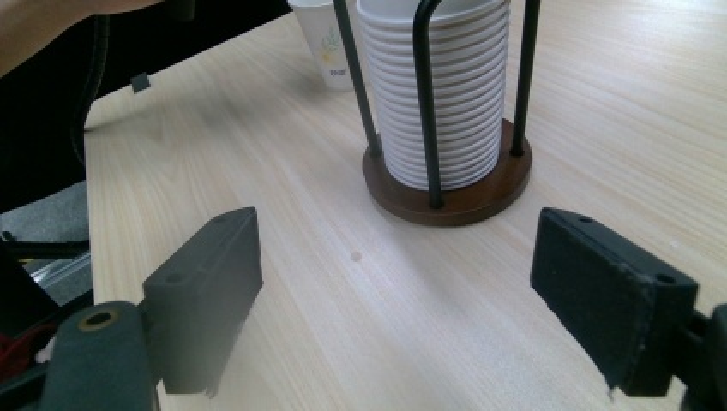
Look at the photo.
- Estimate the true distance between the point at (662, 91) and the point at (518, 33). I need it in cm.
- about 13.7cm
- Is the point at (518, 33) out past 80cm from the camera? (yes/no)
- no
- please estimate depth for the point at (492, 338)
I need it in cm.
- about 17.1cm
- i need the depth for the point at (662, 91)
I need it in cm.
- about 25.6cm
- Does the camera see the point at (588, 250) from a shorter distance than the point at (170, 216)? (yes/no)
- yes
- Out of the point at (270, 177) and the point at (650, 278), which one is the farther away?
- the point at (270, 177)
